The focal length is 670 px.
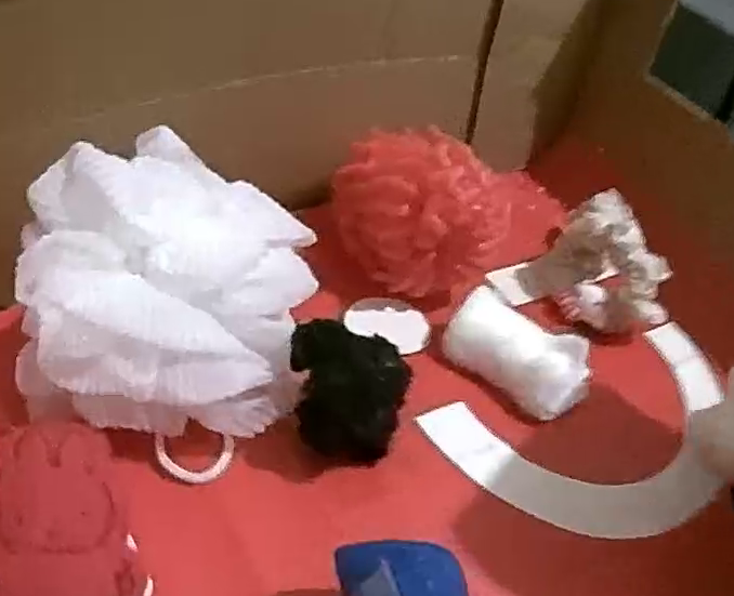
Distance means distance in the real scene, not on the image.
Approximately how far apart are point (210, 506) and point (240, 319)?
0.181ft

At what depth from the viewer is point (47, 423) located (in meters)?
0.174

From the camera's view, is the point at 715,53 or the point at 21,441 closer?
the point at 21,441

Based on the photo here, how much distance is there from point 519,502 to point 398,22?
0.188 metres

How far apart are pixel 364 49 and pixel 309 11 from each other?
1.23 inches

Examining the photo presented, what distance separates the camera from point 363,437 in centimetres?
18.3

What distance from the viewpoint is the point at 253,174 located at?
26.8 cm

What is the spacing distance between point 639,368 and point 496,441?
81 mm

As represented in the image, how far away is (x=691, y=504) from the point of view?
204mm

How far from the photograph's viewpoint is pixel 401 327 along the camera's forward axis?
24.8 cm

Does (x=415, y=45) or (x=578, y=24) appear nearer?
(x=415, y=45)

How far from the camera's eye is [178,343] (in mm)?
175

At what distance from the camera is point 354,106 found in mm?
270

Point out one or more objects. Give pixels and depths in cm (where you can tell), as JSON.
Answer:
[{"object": "cream scrunchie", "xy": [606, 264], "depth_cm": 25.4}, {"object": "black pompom", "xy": [352, 383], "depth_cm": 17.8}, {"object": "red plush", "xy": [60, 556], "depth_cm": 14.1}, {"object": "white roll", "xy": [520, 361], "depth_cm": 22.0}, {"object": "open cardboard box", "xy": [222, 58], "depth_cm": 22.8}, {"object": "white mesh puff", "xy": [157, 307]}]

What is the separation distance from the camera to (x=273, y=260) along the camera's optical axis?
197 millimetres

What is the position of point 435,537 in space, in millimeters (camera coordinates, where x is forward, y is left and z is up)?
(184, -20, -69)

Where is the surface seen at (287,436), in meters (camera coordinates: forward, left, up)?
(0.204, 0.025, -0.043)

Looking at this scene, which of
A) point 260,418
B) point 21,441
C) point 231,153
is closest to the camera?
point 21,441
